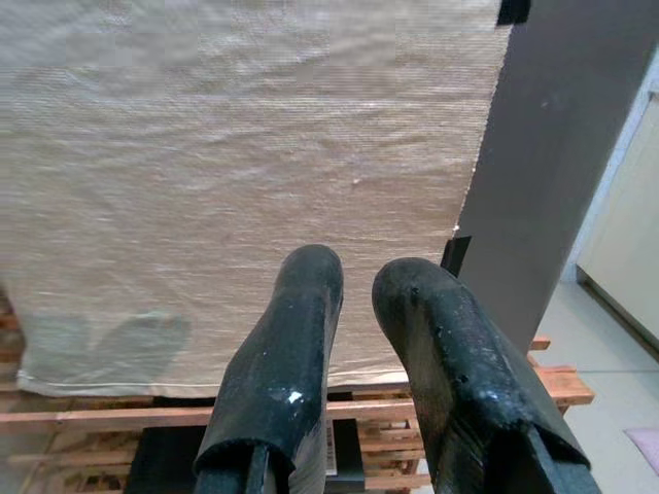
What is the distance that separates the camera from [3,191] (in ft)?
0.784

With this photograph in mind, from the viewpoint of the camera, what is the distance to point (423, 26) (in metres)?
0.210

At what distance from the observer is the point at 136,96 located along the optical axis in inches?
8.51

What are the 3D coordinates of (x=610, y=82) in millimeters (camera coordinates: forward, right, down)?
(239, 164, -96)

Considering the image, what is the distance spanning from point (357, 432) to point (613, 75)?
1.401 feet

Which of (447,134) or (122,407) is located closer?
(447,134)

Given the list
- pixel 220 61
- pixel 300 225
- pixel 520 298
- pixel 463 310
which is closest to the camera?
pixel 463 310

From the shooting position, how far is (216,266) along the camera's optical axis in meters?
0.272

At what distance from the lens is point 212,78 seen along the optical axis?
8.43 inches

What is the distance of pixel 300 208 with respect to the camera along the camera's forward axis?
256mm

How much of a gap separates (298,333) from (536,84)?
23.3 centimetres

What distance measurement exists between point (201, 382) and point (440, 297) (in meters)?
0.294

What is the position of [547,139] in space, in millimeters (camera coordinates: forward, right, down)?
(250, 133, -65)

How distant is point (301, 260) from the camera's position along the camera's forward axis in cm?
8.8

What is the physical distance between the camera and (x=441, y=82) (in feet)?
0.738

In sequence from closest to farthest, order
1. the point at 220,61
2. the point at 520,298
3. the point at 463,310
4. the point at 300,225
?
the point at 463,310 → the point at 220,61 → the point at 300,225 → the point at 520,298

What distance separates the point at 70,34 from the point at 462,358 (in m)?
0.234

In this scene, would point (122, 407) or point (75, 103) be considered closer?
point (75, 103)

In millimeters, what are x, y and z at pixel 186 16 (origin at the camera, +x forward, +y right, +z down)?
(199, -69, -112)

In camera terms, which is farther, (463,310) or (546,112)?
(546,112)

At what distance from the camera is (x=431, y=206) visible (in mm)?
263

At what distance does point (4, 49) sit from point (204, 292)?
0.168 m

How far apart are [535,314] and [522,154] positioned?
144 millimetres
